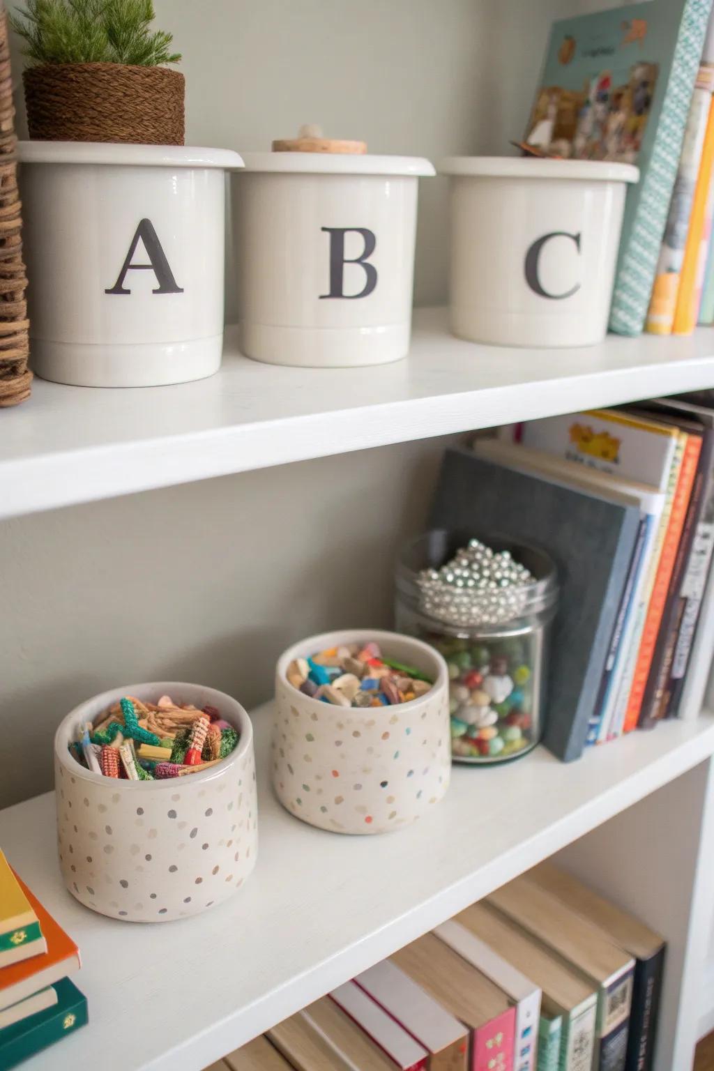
Q: Before I do anything, I need to know how wide the white ceramic canister near (x=124, y=261) is.
[1] 12.5 centimeters
[2] 5.8 centimeters
[3] 2.7 centimeters
A: [1] 12.5 centimeters
Q: Does the polka dot ceramic pot near (x=157, y=821) surpass 20 centimeters in width?
[1] Yes
[2] No
A: [2] No
Q: What does the hardcover book near (x=576, y=558) measure across?
[1] 25.4 centimeters
[2] 14.0 centimeters
A: [2] 14.0 centimeters
Q: Need to know how long the orange book near (x=662, y=577) is before moving on.
[1] 30.4 centimeters
[2] 21.0 centimeters
A: [2] 21.0 centimeters
Q: Can you estimate how long the glass jar near (x=484, y=645) is?
[1] 27.0 centimeters
[2] 15.6 centimeters
A: [2] 15.6 centimeters
